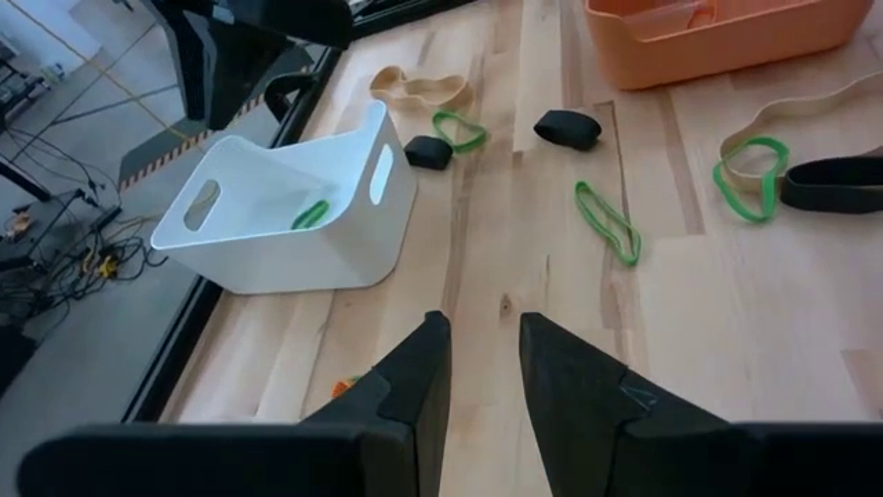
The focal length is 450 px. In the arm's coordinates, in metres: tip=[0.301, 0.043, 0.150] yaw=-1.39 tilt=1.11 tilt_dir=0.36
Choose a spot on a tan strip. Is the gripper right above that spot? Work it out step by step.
Tan strip: at (792, 108)
Spot straight below the gripper: (575, 492)
Error right in the image ≈ 0.192 m
Error up in the image ≈ 0.219 m
Image right, in the arm's axes = (cos(yaw), sin(yaw)) = (cos(-1.39), sin(-1.39)) = (0.180, -0.984)
Image up, in the arm's axes = (-sin(yaw), cos(yaw)) = (0.984, 0.180)
Move = error right · image right + error up · image up = 0.192 · (0.180, -0.984) + 0.219 · (0.984, 0.180) = (0.250, -0.150) m
Goal = tip + move = (0.301, 0.043) + (0.250, -0.150) = (0.551, -0.107) m
Distance to move = √(0.250² + (-0.150)²) = 0.292 m
Lined up (within 0.02 m)? 0.292 ≥ 0.02, so no
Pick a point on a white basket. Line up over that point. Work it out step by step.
White basket: at (255, 256)
Spot straight below the gripper: (575, 492)
Error right in the image ≈ -0.196 m
Error up in the image ≈ 0.161 m
Image right, in the arm's axes = (cos(yaw), sin(yaw)) = (cos(-1.39), sin(-1.39)) = (0.180, -0.984)
Image up, in the arm's axes = (-sin(yaw), cos(yaw)) = (0.984, 0.180)
Move = error right · image right + error up · image up = -0.196 · (0.180, -0.984) + 0.161 · (0.984, 0.180) = (0.123, 0.222) m
Goal = tip + move = (0.301, 0.043) + (0.123, 0.222) = (0.424, 0.265) m
Distance to move = √(0.123² + 0.222²) = 0.254 m
Lined up before moving (within 0.02 m)? 0.254 ≥ 0.02, so no
